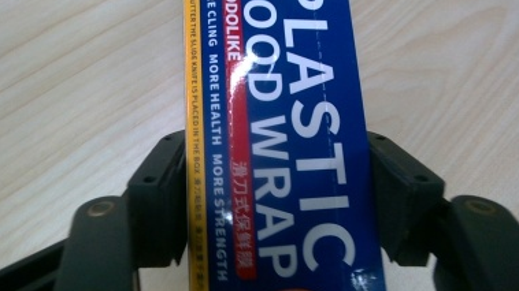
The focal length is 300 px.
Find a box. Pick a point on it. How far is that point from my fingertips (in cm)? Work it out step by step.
Where the fingertips would meet: pixel (270, 149), depth ≈ 11.2 cm
Box: pixel (282, 231), depth ≈ 8.1 cm
Ahead = object depth − fingertip depth = 8.1 − 11.2 = -3.1 cm
Right of the fingertips ≈ 0.0 cm
Down from the fingertips ≈ 2.1 cm
Straight-line distance = √(ahead² + right² + down²) = √((-3.1)² + 0.0² + 2.1²) = 3.7 cm
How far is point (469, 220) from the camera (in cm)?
6.2
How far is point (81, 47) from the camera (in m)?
0.134
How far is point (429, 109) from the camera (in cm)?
15.0
